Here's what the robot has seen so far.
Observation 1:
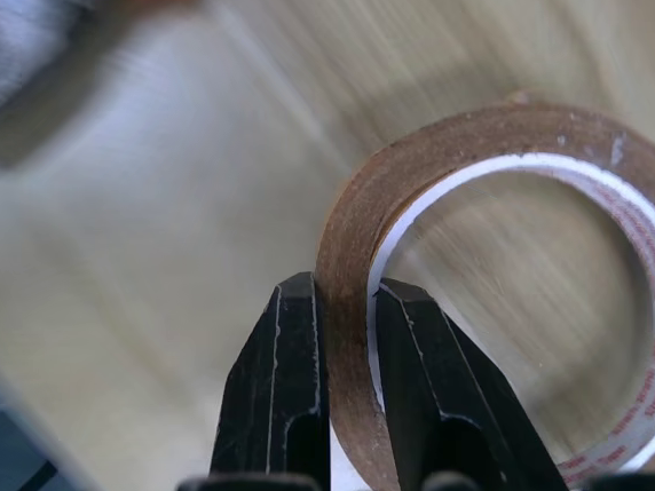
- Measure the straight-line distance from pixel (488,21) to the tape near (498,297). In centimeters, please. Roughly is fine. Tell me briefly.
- Around 8 cm.
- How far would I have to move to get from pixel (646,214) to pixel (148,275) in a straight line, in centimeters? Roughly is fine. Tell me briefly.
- ~13 cm
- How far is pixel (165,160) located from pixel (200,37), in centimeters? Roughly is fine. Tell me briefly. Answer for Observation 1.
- approx 3 cm
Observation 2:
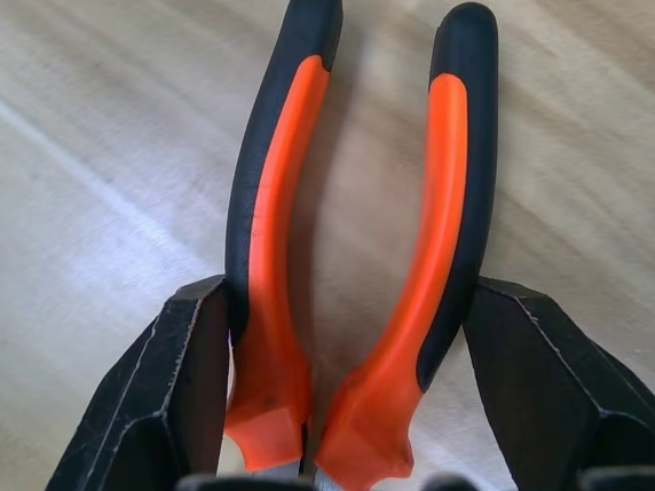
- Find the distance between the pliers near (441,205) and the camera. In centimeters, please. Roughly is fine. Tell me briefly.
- Estimated at 9 cm.
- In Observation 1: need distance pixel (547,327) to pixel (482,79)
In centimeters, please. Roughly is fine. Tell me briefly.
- They're about 7 cm apart.
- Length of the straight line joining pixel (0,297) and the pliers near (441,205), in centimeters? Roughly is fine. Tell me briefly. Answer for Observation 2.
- Estimated: 11 cm.
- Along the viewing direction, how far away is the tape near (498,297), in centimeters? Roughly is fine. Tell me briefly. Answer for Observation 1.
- The tape near (498,297) sits about 12 cm away.
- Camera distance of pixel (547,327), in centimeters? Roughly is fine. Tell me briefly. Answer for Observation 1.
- Depth: 13 cm.
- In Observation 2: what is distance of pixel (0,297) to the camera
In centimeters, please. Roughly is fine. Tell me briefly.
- Its depth is about 11 cm.
